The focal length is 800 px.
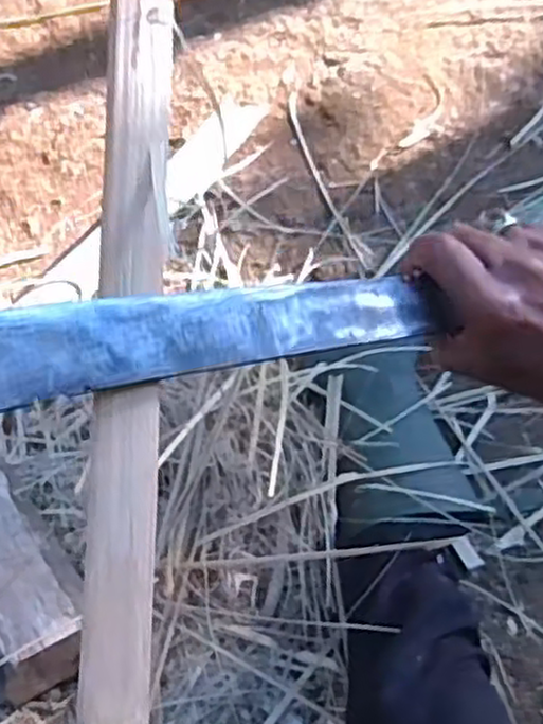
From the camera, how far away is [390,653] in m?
0.71

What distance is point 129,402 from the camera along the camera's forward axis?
0.34 meters

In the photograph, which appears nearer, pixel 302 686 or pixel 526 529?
pixel 302 686

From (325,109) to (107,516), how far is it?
4.398ft

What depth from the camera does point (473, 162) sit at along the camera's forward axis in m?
1.42

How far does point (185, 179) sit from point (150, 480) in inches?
43.96

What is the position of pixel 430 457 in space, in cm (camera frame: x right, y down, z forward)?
(18.8, 11.6, 95.8)

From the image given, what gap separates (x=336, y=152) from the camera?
1.47m

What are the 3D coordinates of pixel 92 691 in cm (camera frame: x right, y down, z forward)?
(-7.1, 13.1, 30.2)

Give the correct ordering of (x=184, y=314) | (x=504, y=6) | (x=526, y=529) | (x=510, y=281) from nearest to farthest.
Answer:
(x=184, y=314), (x=510, y=281), (x=526, y=529), (x=504, y=6)

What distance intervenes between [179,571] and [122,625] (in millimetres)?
588

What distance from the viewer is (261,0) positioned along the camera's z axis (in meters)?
1.77

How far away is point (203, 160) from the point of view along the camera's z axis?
1417 mm

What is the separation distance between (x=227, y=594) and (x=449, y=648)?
0.904ft

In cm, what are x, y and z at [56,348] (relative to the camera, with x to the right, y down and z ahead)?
(-8.7, -0.5, 31.9)

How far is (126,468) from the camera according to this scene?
0.33 metres

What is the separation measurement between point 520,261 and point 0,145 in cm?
134.6

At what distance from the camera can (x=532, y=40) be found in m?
1.64

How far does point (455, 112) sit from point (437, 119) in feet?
0.12

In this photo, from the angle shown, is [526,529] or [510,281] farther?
[526,529]

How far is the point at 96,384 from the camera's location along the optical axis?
12.70 inches

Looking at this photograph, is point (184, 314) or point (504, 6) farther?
point (504, 6)

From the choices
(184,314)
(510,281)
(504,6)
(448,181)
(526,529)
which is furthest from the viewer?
(504,6)
